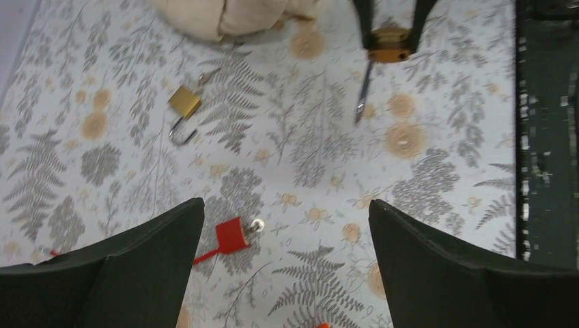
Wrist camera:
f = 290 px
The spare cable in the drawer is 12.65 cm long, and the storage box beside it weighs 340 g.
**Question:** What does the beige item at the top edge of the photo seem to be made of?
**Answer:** It seems to be made of soft fabric.

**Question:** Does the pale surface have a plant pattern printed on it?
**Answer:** Yes, it does.

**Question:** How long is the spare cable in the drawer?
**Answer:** The spare cable is 12.65 cm long.

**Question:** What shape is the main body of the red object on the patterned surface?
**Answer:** Its body is roughly square, like a small block.

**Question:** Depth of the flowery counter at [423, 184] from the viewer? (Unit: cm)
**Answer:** About 30.9 centimetres.

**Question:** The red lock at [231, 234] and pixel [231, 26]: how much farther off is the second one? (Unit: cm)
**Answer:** About 4.7 centimetres.

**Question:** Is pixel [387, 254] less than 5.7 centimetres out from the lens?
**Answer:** No.

